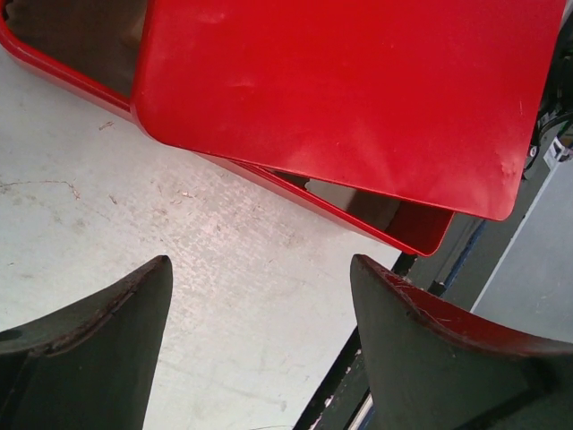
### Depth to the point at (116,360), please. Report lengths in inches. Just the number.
3.5

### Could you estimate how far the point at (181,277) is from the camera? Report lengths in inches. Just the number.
8.9

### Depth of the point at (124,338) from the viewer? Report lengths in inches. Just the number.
3.7

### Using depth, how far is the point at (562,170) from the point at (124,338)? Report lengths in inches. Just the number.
19.8

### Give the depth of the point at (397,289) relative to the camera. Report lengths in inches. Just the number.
4.2

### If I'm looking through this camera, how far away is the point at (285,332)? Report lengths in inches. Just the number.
11.1

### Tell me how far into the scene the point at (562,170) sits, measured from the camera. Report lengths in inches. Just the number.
17.6

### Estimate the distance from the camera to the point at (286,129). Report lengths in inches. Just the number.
6.0

